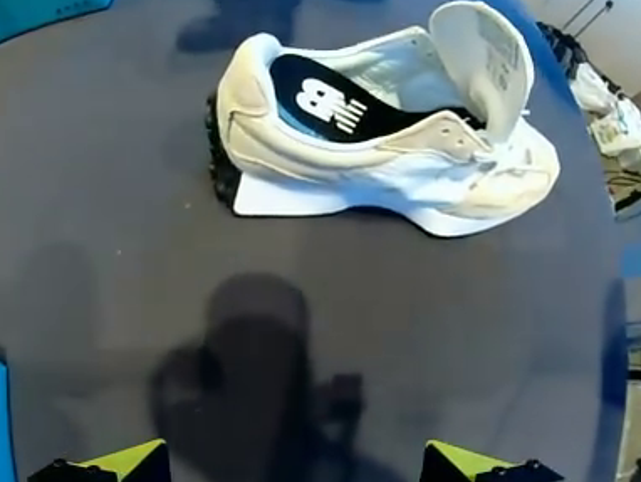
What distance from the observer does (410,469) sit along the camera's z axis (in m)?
0.22

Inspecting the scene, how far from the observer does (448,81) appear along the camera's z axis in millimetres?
223

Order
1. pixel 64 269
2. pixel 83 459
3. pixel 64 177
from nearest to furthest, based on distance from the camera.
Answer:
pixel 83 459
pixel 64 269
pixel 64 177

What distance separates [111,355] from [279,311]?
12.6cm

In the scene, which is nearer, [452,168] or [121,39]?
[452,168]

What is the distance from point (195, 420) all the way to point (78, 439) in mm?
97

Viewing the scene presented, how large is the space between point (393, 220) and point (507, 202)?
0.302 ft

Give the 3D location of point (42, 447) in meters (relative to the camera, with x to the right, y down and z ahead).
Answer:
(-0.213, 0.145, 0.173)

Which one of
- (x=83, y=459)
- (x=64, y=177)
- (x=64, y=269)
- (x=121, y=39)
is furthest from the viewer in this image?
(x=121, y=39)

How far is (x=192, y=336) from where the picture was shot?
224 mm

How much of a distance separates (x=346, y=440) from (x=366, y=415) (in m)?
0.02

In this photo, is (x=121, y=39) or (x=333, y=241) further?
(x=121, y=39)

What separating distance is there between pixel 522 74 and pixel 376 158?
3.63 inches

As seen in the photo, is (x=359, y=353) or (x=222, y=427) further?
(x=359, y=353)

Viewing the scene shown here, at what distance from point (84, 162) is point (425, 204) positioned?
0.894ft

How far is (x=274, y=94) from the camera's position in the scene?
171mm

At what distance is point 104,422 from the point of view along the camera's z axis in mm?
192

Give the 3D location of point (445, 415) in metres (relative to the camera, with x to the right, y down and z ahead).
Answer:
(0.099, 0.130, 0.237)

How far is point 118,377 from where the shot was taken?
20.5 centimetres

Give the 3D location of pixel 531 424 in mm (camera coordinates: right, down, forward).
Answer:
(195, 153, 248)

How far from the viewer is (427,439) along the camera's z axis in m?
0.23

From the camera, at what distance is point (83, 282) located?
220mm

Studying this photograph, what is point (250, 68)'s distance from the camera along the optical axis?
0.16 meters
